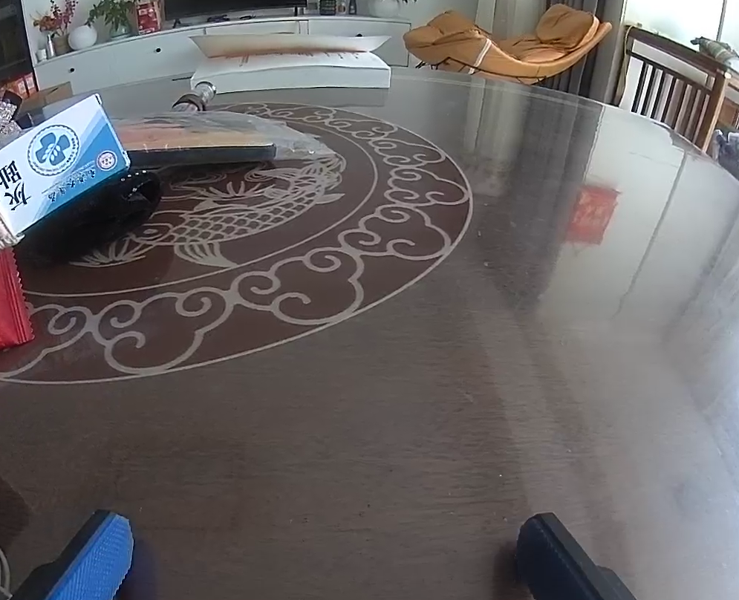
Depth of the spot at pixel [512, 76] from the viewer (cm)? Approximately 185.7 cm
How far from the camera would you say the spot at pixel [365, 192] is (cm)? Approximately 25.5 cm
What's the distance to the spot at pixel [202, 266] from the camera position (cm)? Approximately 19.3 cm
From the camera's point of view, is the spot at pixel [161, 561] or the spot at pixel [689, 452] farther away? The spot at pixel [689, 452]
